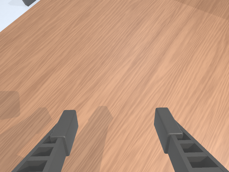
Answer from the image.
What depth would a depth sensor at the camera report for pixel (141, 157)? roughly 18.9 centimeters
How far is pixel (49, 81) from where the picture was taken? roughly 24.4 centimeters
What's farther from the viewpoint: pixel (188, 92) or pixel (122, 163)? pixel (188, 92)
Estimate the distance between the camera and pixel (91, 106). roughly 22.1 centimeters
